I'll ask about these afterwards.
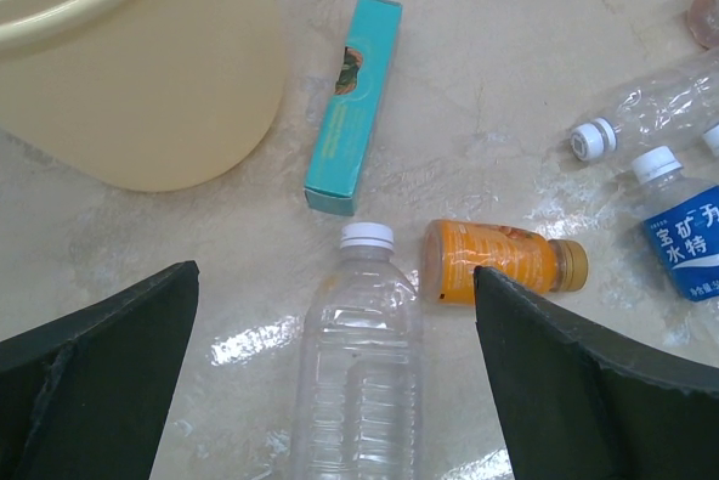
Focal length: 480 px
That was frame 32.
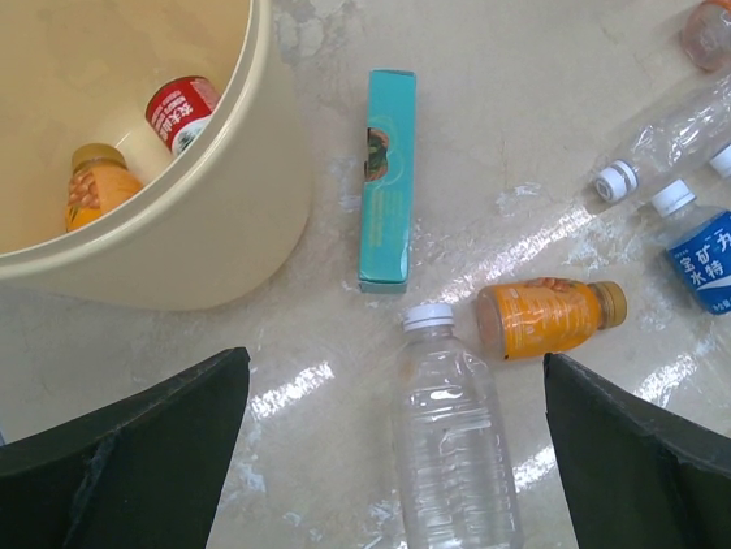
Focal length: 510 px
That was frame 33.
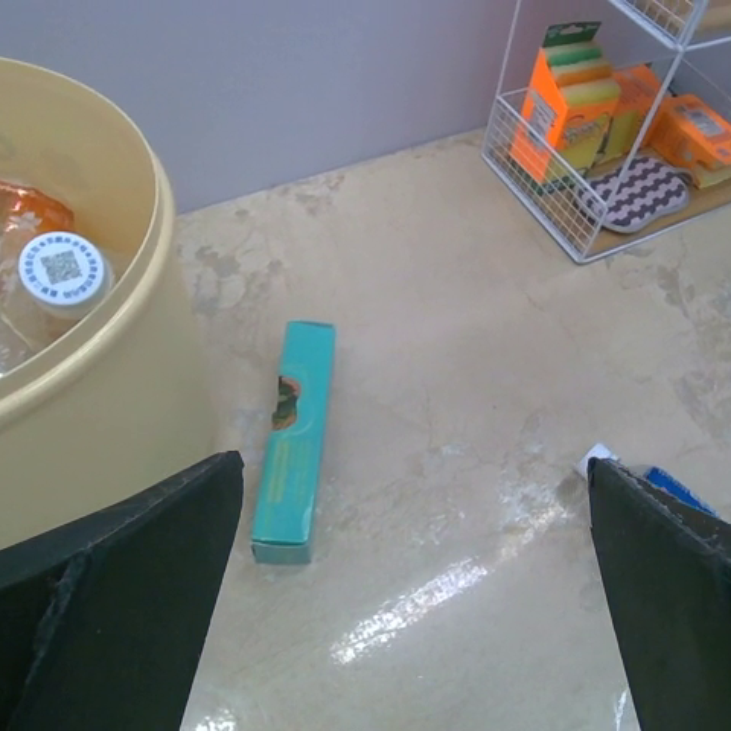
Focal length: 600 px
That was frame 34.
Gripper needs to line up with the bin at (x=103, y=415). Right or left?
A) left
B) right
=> A) left
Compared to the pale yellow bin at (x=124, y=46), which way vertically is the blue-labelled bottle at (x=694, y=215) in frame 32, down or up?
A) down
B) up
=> A) down
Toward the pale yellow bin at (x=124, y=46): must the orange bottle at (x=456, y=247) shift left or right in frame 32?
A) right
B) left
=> B) left
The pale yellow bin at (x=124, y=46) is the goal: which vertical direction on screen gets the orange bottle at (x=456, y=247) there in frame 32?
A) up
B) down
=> A) up
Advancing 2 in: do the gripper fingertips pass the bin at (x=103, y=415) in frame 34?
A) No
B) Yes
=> A) No
